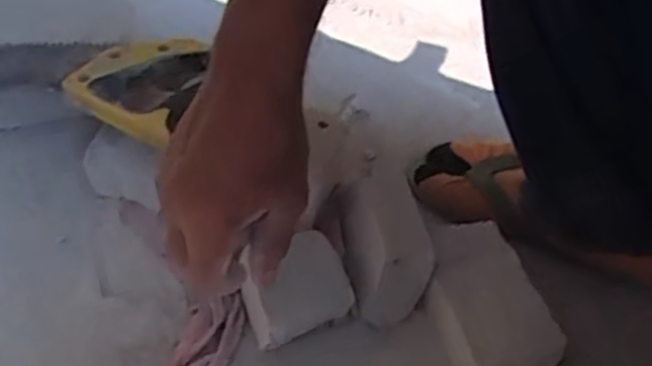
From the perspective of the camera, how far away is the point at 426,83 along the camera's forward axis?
79.4cm

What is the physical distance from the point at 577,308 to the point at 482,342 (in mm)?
98

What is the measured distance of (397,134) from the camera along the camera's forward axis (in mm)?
732

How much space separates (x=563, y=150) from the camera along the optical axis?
0.48 metres

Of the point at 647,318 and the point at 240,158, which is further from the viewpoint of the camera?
the point at 647,318

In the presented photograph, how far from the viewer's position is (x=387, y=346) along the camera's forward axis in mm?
579

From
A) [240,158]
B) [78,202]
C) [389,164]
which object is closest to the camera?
[240,158]

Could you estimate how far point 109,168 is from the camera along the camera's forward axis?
0.61 meters

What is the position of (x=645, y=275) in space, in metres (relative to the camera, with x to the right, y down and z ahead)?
(0.252, 0.073, 0.598)

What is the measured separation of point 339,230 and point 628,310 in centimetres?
23.1

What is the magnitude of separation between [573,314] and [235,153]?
335 mm

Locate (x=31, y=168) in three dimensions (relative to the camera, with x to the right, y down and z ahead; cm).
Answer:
(-26.9, -1.3, 65.3)

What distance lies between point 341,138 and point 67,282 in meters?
0.29

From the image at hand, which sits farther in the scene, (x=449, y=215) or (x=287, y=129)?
(x=449, y=215)

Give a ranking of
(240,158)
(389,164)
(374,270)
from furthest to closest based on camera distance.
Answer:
(389,164), (374,270), (240,158)

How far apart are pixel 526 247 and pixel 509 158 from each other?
0.08m

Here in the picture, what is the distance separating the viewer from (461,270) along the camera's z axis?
584mm

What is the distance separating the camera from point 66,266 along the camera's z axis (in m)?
0.59

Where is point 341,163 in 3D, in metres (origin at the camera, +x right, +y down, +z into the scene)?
(0.014, -0.018, 0.681)

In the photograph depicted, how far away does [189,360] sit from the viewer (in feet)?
1.77

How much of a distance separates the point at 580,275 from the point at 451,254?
0.373 ft

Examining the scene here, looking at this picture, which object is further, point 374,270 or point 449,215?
point 449,215

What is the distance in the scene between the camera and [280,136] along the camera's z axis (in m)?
0.40
